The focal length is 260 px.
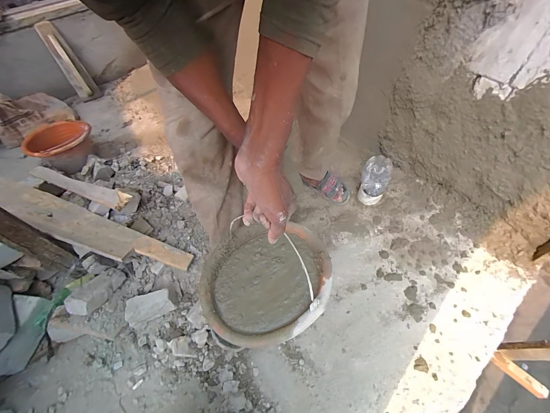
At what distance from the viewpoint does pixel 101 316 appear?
0.732 meters

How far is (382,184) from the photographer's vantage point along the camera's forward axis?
98.0 cm

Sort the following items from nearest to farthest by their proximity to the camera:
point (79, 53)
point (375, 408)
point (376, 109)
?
point (375, 408), point (376, 109), point (79, 53)

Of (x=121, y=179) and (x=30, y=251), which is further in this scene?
(x=121, y=179)

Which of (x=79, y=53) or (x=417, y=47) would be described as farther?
(x=79, y=53)

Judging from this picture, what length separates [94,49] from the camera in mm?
1570

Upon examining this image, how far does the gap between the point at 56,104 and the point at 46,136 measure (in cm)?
54.7

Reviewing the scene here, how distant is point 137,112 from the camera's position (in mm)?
1536

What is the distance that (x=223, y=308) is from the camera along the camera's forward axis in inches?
18.41

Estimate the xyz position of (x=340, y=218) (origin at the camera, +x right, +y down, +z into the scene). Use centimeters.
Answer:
(26.2, 4.6, 101.0)

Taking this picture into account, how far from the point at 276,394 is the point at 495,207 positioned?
0.957 m

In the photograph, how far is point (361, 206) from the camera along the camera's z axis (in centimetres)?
103.9

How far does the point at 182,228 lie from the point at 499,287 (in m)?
1.085

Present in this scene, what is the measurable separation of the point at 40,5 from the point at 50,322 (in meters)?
1.677

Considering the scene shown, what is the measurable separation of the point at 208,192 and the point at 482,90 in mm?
839

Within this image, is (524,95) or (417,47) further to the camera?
(417,47)

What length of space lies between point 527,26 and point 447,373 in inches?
35.56

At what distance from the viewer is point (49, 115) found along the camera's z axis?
137.4 centimetres

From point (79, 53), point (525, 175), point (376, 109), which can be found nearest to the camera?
point (525, 175)

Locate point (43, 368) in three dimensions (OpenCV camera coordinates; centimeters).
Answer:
(-66.7, 46.6, 74.7)

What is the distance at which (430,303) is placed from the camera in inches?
31.74

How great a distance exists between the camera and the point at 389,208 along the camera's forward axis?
1.026 meters

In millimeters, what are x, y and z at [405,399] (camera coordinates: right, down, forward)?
(341, 502, 673)
